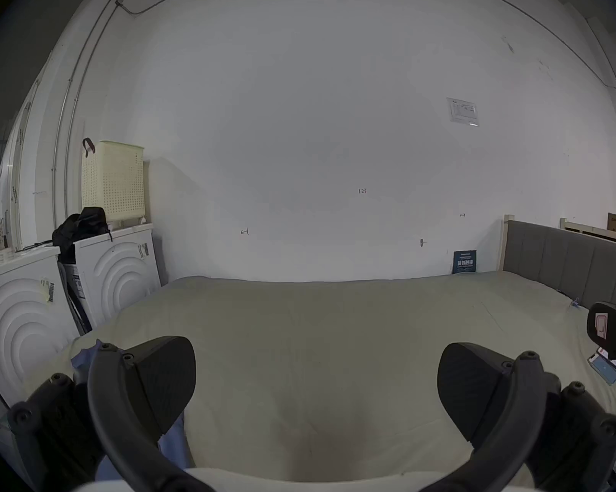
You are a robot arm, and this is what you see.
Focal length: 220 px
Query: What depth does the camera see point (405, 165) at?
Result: Around 39.5 inches
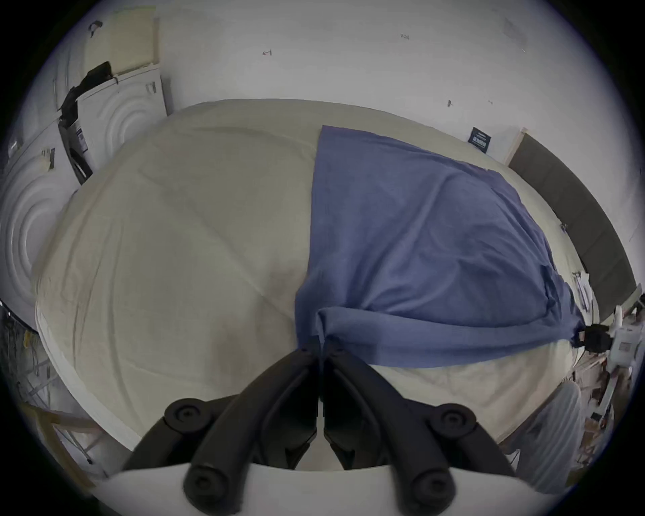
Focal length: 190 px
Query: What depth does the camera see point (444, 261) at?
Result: Around 7.3 inches
